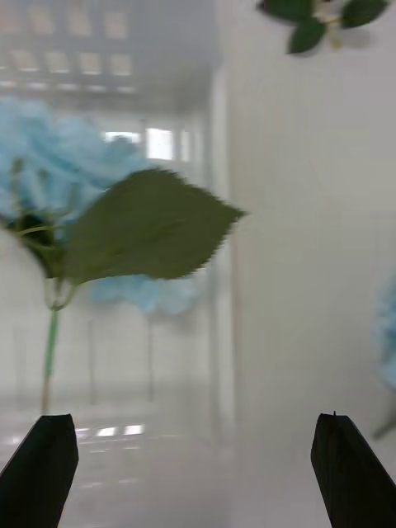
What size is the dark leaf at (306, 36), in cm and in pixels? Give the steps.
True size ≈ 4.0 cm
Endpoints: (295, 53), (317, 20)
Apparent size = √((317 - 295)² + (53 - 20)²) = 40 px
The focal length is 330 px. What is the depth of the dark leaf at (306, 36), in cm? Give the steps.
Distance from the camera = focal length × true size / apparent size = 330 × 4.0 / 40 = 33.0 cm
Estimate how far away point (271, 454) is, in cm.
30.8
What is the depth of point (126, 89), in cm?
28.0
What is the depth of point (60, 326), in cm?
28.1
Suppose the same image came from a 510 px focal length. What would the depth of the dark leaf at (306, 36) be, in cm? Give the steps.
Distance from the camera = focal length × true size / apparent size = 510 × 4.0 / 40 = 51.0 cm
